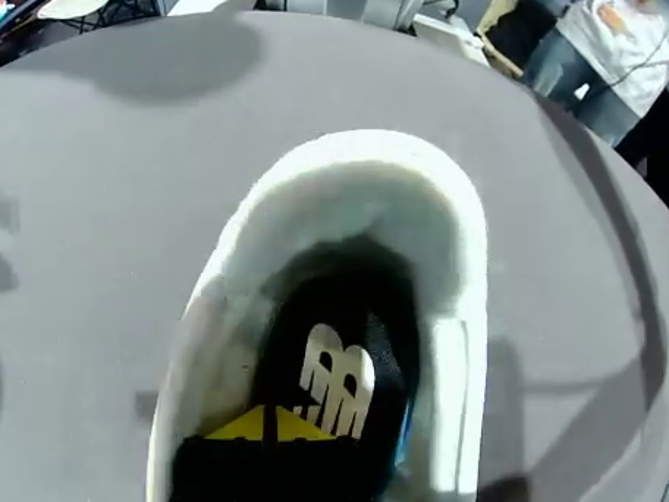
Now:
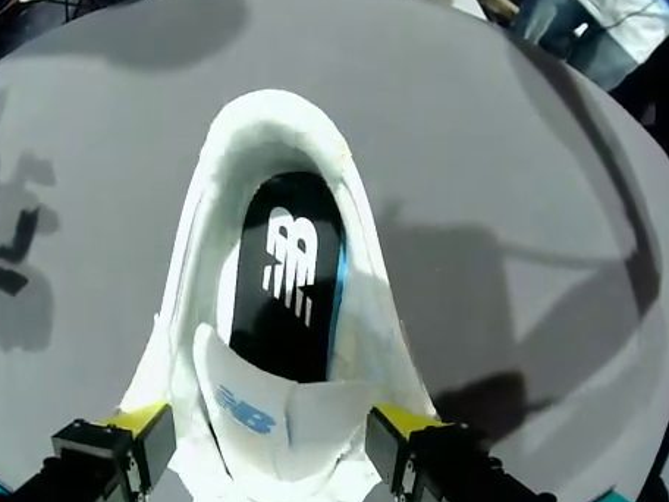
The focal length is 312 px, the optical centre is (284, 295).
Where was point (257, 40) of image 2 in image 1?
[277, 79]
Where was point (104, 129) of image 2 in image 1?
[82, 168]
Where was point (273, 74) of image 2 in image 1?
[295, 121]
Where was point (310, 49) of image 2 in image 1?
[339, 96]
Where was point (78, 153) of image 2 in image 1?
[48, 193]
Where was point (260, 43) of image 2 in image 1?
[280, 82]
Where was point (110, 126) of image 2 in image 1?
[89, 166]
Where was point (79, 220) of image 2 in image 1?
[39, 281]
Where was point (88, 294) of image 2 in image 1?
[44, 377]
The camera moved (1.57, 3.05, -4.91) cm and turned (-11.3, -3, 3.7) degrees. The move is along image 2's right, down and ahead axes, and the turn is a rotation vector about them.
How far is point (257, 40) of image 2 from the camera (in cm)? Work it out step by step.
In image 1: (277, 79)
Lens distortion: too large to triangulate
Estimated depth ≈ 20.0 cm
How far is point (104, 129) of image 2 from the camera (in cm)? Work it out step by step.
In image 1: (82, 168)
Lens distortion: too large to triangulate
Estimated depth ≈ 20.5 cm
